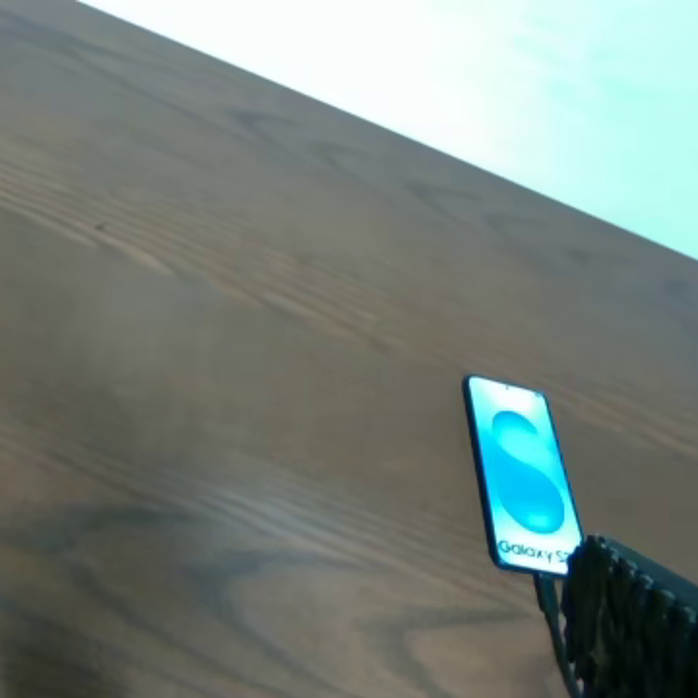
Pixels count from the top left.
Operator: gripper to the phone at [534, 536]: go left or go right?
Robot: Right.
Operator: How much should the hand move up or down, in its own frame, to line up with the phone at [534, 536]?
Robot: Down 23.7 centimeters.
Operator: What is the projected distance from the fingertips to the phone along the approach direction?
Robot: 26.5 centimeters.
